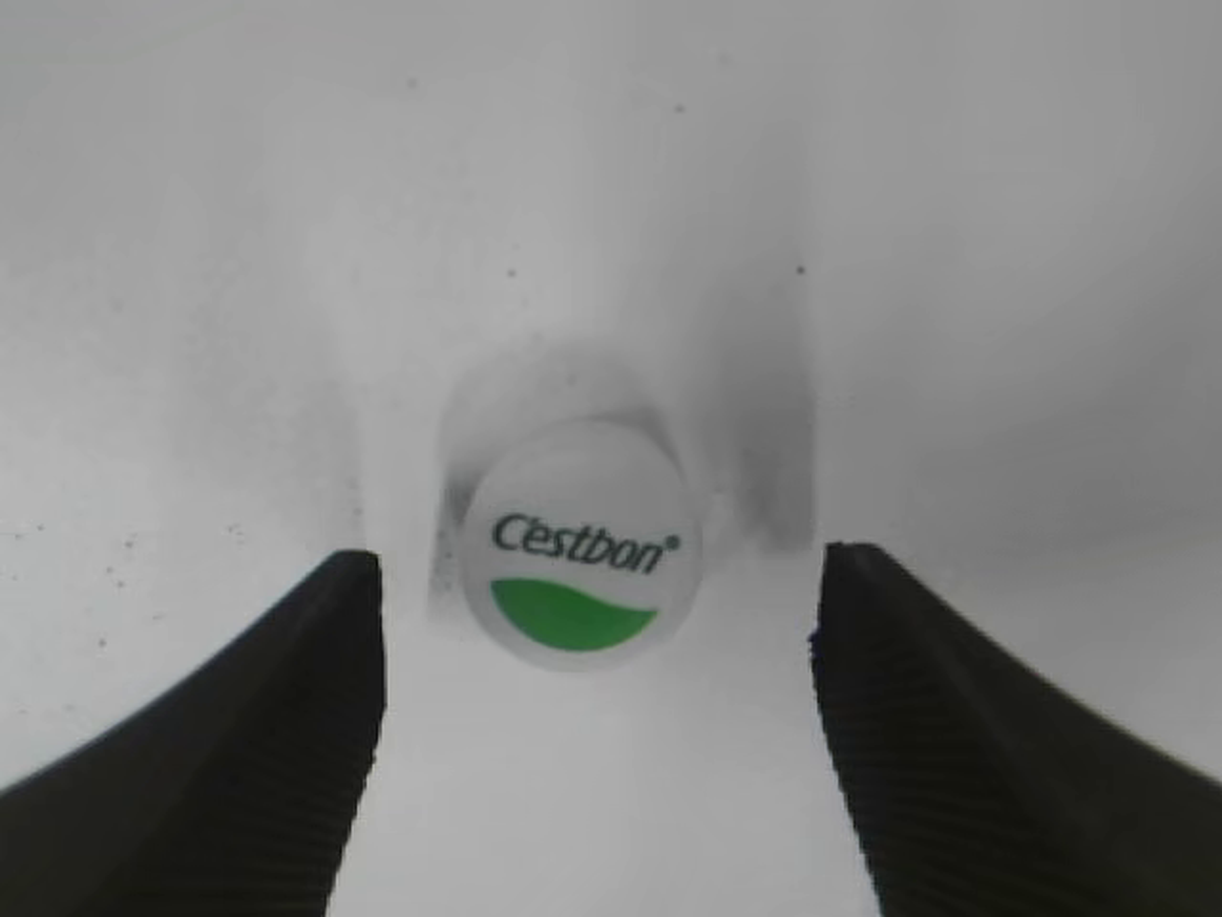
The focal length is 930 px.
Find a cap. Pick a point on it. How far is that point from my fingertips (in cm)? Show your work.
Where the fingertips would meet: pixel (607, 619), depth ≈ 12.1 cm
Cap: pixel (577, 545), depth ≈ 10.9 cm
Ahead = object depth − fingertip depth = 10.9 − 12.1 = -1.2 cm
Right of the fingertips ≈ -0.3 cm
Down from the fingertips ≈ -1.1 cm
Total distance = √(ahead² + right² + down²) = √((-1.2)² + (-0.3)² + (-1.1)²) = 1.7 cm
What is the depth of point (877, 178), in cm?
10.7
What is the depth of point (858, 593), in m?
0.10
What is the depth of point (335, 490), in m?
0.12
